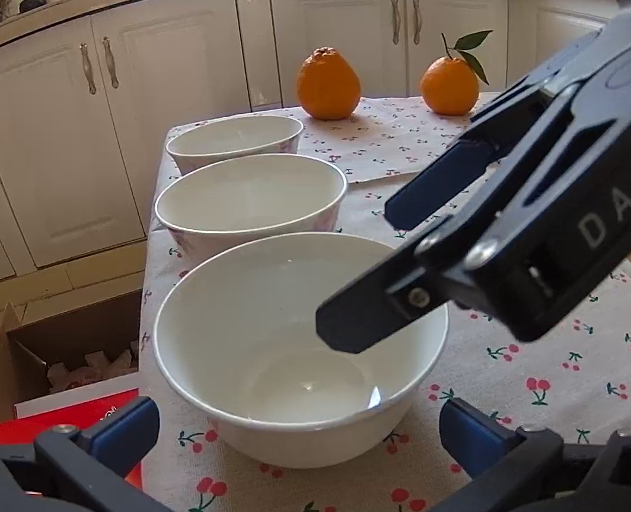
The camera depth at the spot at x=536, y=239 is 6.7 cm.
The camera depth at the spot at x=315, y=400 is 17.3 cm.
The camera depth at the spot at x=161, y=187 is 41.8 cm.
The camera depth at the spot at x=352, y=217 is 33.2 cm.
The camera depth at the spot at x=604, y=220 is 6.5 cm.
The camera depth at the spot at x=278, y=293 is 19.3 cm.
